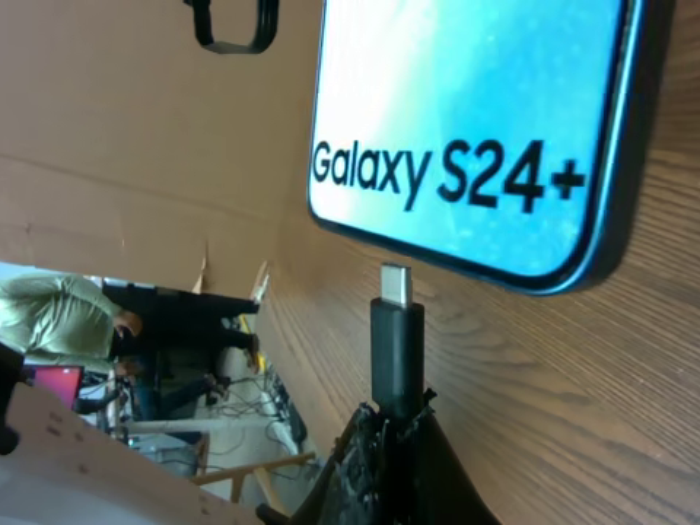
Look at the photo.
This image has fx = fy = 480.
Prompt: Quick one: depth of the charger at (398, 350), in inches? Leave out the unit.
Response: 3.4

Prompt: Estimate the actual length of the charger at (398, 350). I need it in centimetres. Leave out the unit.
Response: 2.7

